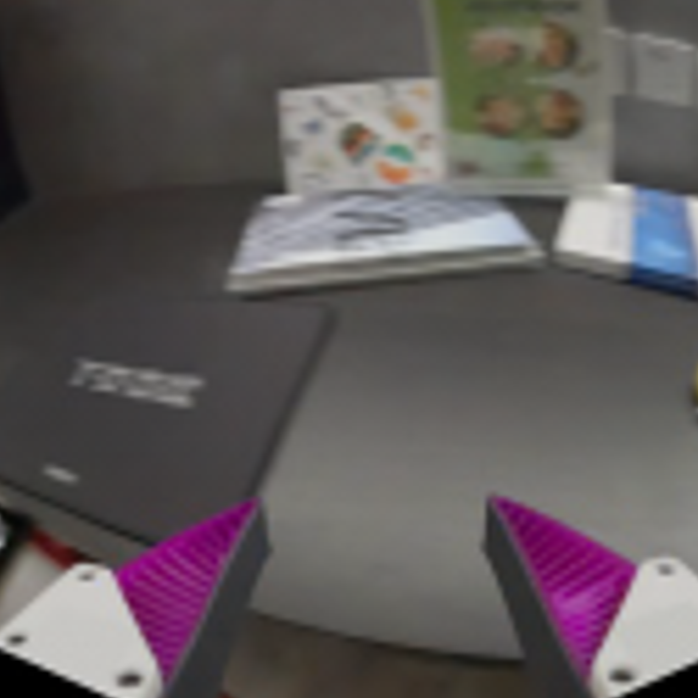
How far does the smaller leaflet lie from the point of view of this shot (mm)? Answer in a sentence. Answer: The picture puts the smaller leaflet at a depth of 613 mm.
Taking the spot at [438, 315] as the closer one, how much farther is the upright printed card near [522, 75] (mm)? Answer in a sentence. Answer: The front-to-back separation from the spot at [438, 315] back to the upright printed card near [522, 75] is 69 mm.
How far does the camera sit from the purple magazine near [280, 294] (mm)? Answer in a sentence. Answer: I don't see a purple magazine.
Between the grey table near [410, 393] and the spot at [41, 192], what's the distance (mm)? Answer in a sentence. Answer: The direct distance between the grey table near [410, 393] and the spot at [41, 192] works out to 986 mm.
